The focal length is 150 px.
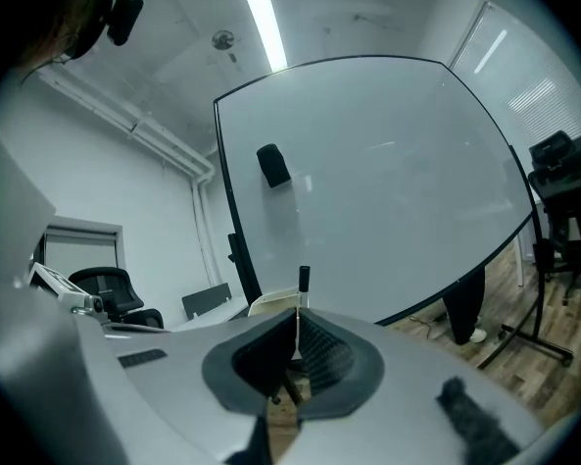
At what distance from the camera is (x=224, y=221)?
2.38 m

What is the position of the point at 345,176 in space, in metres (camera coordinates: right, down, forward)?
(0.128, -0.133, 0.322)

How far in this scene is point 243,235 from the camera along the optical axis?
0.36m

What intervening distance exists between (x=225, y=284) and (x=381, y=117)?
8.038 ft

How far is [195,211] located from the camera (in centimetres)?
221.1

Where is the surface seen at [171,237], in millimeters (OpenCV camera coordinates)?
(-1509, 62, 1610)

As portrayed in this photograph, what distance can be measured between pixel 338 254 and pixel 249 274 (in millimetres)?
213

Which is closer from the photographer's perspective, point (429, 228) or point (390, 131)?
point (429, 228)

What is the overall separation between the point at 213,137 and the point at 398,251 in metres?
3.08

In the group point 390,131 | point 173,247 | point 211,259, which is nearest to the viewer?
point 390,131

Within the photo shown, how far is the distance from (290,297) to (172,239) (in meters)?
2.01

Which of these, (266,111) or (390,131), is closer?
(390,131)

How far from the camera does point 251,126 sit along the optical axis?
39.2cm

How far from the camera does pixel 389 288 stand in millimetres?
277

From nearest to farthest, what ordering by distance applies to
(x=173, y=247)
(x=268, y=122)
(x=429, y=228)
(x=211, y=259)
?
(x=429, y=228), (x=268, y=122), (x=173, y=247), (x=211, y=259)

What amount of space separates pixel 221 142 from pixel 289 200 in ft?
1.02

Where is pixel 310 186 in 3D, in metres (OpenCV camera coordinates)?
(0.045, -0.107, 0.336)

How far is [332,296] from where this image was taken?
0.989 ft

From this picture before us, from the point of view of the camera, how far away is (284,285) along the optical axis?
1.068 ft

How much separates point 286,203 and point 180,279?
189.1 cm

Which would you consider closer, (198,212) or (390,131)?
(390,131)

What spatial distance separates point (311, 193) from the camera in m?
0.33

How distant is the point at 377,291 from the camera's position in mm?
282
